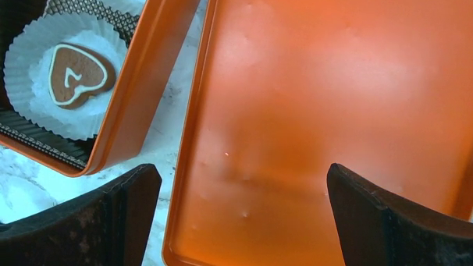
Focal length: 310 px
sideways offset the white paper cup located at x=28, y=56 vs gripper
I need it in centimeters. 15.2 cm left
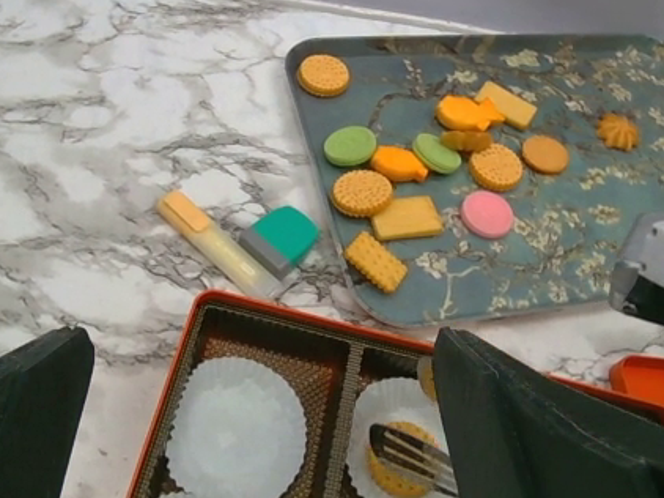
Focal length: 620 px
sideways offset the yellow highlighter located at x=180, y=211 vs gripper
I need it in centimeters. 7.5 cm left
